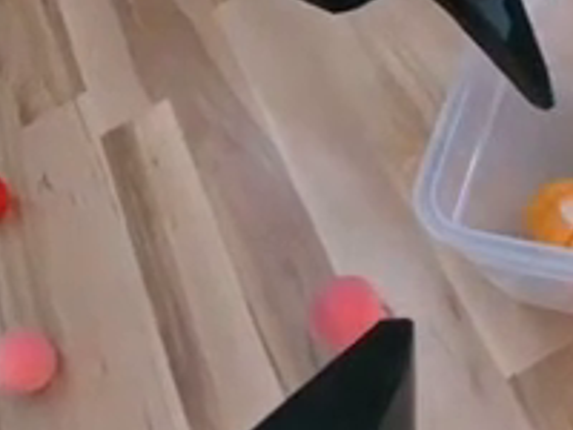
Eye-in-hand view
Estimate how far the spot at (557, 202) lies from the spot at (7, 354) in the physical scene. That's roughly 26.0 centimeters.
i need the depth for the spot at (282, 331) About 42.7 centimeters.
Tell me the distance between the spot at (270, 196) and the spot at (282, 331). roughly 7.5 centimeters
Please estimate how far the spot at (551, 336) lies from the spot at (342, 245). About 11.0 centimeters apart.
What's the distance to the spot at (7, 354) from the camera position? I'd estimate 45.3 centimeters.
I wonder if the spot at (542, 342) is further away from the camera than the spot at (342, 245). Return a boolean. False
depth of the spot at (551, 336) About 37.2 centimeters from the camera.
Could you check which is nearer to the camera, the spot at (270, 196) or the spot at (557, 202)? The nearer one is the spot at (557, 202).
